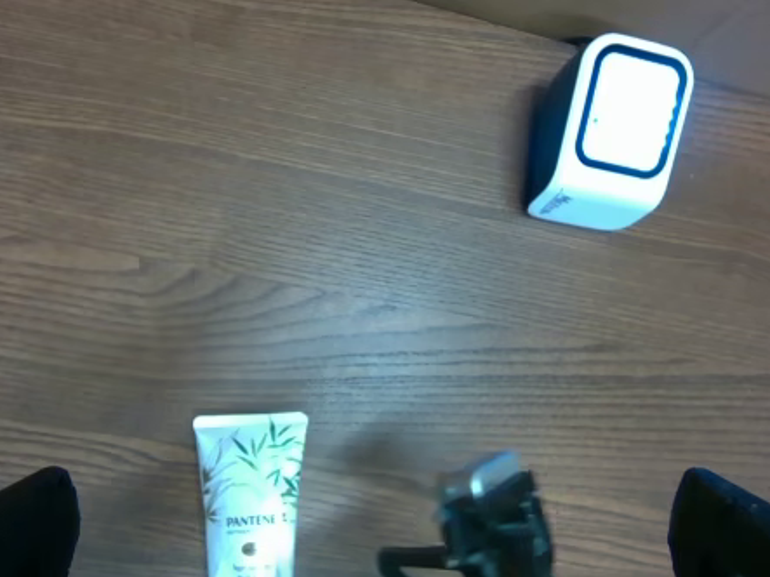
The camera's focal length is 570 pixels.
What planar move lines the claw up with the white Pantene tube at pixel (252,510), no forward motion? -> 7.3 cm left; 21.2 cm down.
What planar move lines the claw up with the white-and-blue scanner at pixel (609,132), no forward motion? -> 17.3 cm right; 0.4 cm up.
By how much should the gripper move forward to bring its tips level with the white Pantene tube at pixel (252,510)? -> Roughly 19.9 cm.
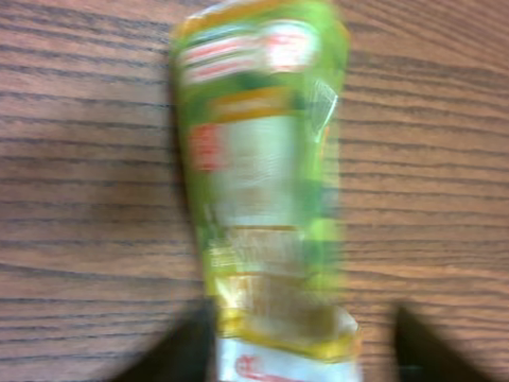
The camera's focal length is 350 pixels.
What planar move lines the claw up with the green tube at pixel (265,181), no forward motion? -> 1.1 cm left; 2.9 cm up.
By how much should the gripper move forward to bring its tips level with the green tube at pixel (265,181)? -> Roughly 2.6 cm.
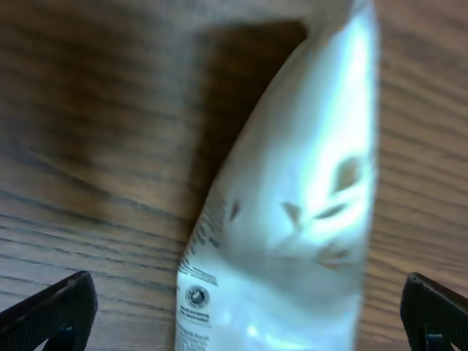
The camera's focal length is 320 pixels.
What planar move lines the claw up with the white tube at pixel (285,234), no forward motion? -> 1.2 cm right; 1.4 cm up.
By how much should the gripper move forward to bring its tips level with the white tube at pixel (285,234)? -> Roughly 0.9 cm.
